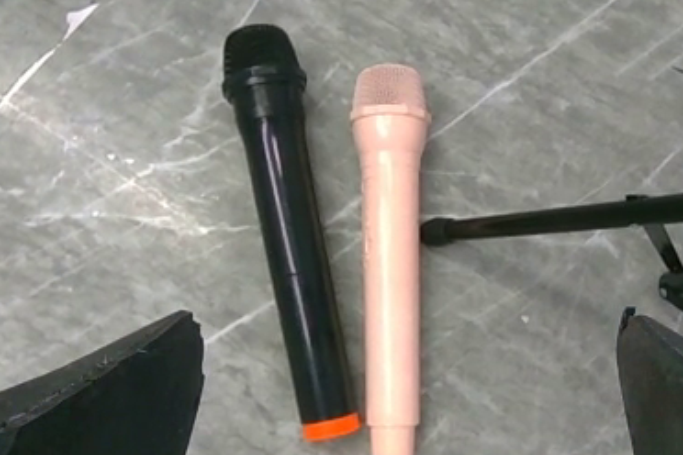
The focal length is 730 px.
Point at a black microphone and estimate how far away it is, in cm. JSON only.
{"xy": [263, 88], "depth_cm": 41.1}
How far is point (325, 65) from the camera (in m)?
0.47
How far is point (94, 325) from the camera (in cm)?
41.4
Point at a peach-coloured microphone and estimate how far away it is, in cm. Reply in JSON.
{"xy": [390, 116], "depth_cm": 42.2}
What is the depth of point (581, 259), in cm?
48.1
